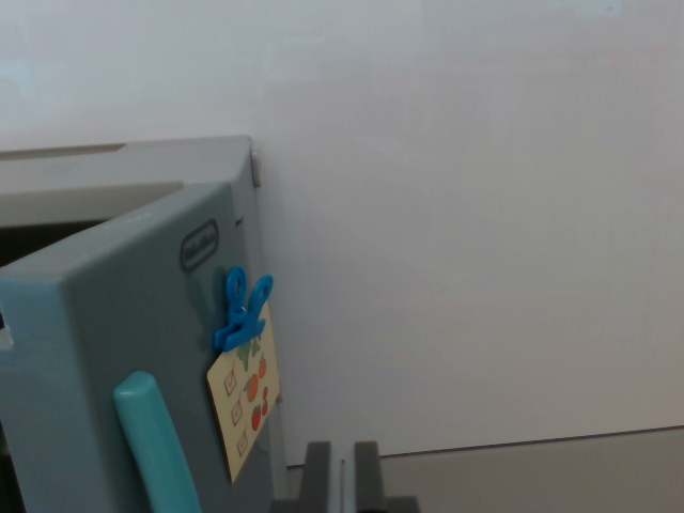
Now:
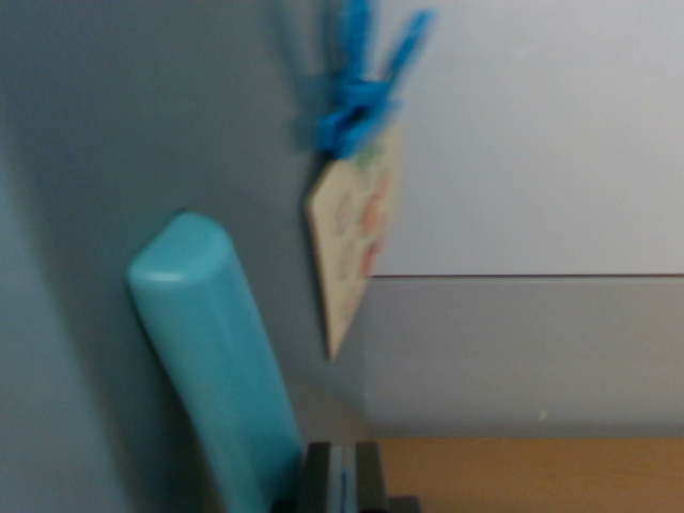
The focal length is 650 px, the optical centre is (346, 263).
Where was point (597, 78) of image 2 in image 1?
[428, 299]
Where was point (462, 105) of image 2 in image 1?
[342, 322]
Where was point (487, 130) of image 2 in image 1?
[363, 338]
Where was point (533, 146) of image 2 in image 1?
[397, 346]
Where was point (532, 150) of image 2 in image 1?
[397, 349]
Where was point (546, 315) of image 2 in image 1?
[438, 479]
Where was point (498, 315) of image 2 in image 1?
[401, 482]
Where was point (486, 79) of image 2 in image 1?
[355, 304]
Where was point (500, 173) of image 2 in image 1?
[378, 367]
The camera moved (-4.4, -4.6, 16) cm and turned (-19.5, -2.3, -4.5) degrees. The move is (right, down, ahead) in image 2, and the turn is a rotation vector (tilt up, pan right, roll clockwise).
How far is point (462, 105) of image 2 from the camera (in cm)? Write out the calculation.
In image 1: (342, 322)
Lens distortion: small
Corrected for the turn = (342, 322) rotated by (19.5, 2.3, 4.5) degrees = (373, 98)
Shift in x = 373 - 462 = -89 px
Pixels from centre = 373 - 346 = 27 px
Depth = (focal length · move right - pixels from centre · move ahead) / shift = (650 · (-4.4) - 27 · 16) / (-89) = (-2860 - 432) / (-89) = -3292 / (-89) = 37.0 cm
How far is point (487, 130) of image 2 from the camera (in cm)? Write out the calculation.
In image 1: (363, 338)
Lens distortion: small
Corrected for the turn = (363, 338) rotated by (19.5, 2.3, 4.5) degrees = (393, 116)
Shift in x = 393 - 487 = -94 px
Pixels from centre = 393 - 346 = 47 px
Depth = (focal length · move right - pixels from centre · move ahead) / shift = (650 · (-4.4) - 47 · 16) / (-94) = (-2860 - 752) / (-94) = -3612 / (-94) = 38.4 cm
